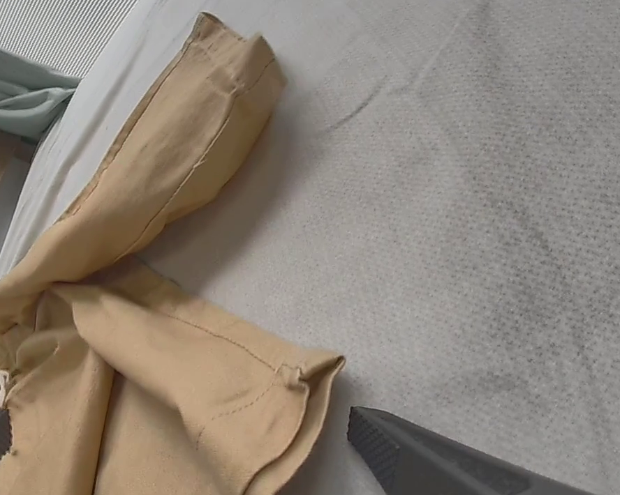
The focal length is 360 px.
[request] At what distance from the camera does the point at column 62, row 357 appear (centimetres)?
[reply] 21.2
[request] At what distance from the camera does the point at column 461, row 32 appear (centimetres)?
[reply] 12.5
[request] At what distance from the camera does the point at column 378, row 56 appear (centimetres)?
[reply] 14.8
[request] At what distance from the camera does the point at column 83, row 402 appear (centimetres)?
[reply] 17.6
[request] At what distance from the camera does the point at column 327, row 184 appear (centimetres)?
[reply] 14.3
